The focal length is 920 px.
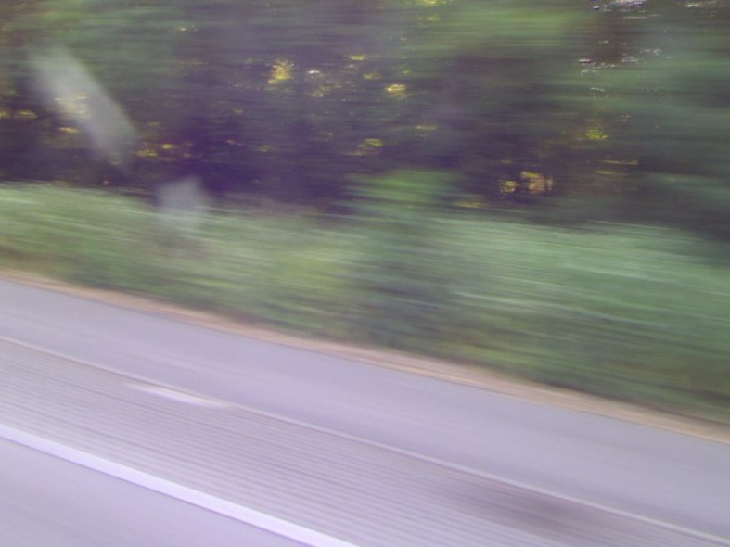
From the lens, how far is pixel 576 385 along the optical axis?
887 cm

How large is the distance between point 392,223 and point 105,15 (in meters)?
4.42

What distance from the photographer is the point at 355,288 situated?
32.8 ft

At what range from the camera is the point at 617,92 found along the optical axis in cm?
1010

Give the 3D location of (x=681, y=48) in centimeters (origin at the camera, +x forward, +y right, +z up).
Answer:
(979, 329, 227)

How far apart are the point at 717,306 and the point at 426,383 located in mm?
2588

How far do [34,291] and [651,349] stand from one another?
23.4 ft

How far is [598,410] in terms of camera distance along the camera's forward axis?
833cm

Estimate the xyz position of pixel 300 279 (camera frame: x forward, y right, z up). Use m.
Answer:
(10.56, -0.77, -0.06)

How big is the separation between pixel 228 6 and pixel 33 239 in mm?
4060

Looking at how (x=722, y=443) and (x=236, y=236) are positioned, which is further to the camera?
(x=236, y=236)

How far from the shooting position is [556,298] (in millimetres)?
9273

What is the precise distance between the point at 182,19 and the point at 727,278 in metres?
6.54

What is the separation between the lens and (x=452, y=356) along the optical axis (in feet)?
31.3

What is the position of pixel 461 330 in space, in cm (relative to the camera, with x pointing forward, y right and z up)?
(970, 98, -56)

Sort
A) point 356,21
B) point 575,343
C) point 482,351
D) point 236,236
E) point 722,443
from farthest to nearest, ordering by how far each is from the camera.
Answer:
point 356,21 > point 236,236 > point 482,351 > point 575,343 > point 722,443

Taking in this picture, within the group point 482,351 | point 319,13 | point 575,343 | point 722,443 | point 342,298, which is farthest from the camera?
point 319,13

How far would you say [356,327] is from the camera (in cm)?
997

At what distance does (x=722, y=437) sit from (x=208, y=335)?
501 centimetres

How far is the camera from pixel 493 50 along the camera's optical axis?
11759mm

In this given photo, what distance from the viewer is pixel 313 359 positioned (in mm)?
9118

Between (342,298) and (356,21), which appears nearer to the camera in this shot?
(342,298)

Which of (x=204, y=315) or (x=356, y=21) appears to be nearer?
(x=204, y=315)
